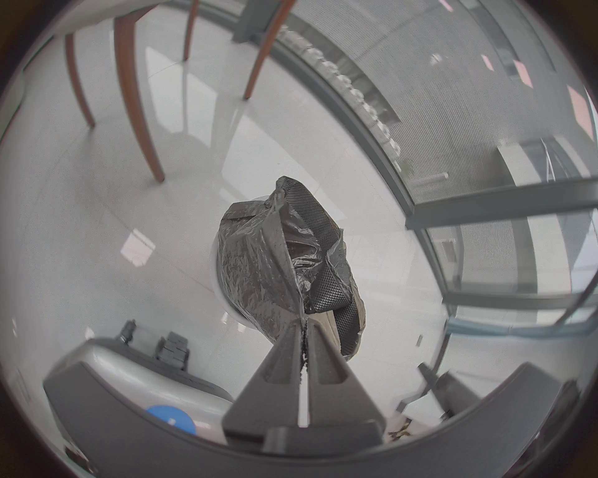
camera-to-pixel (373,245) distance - 0.736 metres.
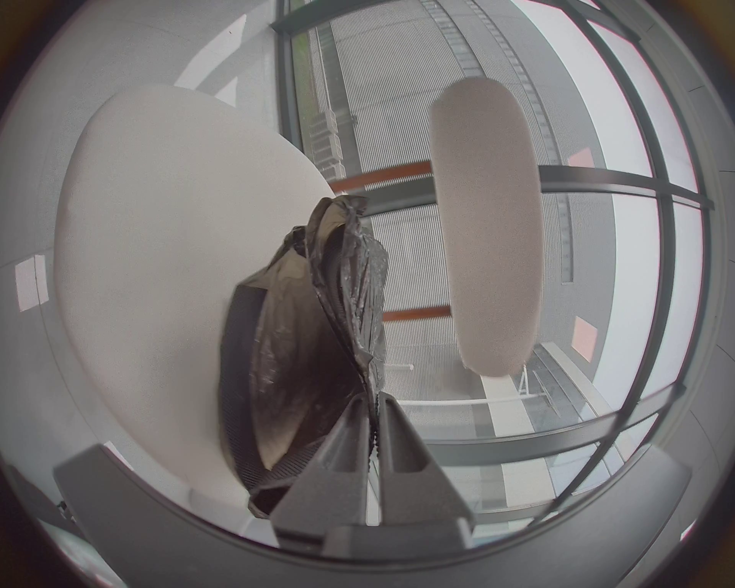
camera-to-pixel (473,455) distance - 0.896 metres.
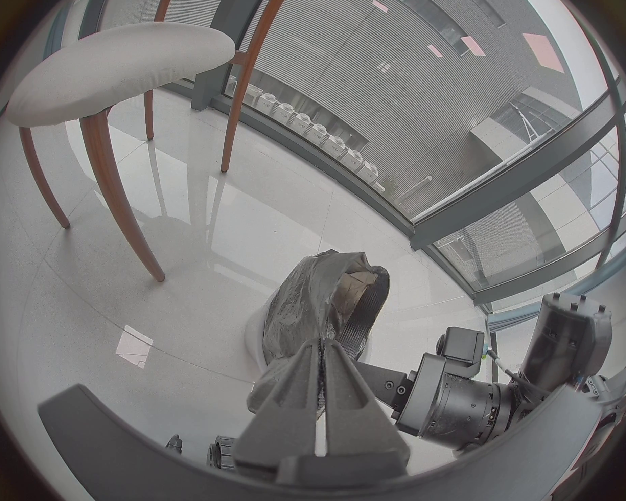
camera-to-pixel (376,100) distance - 0.584 metres.
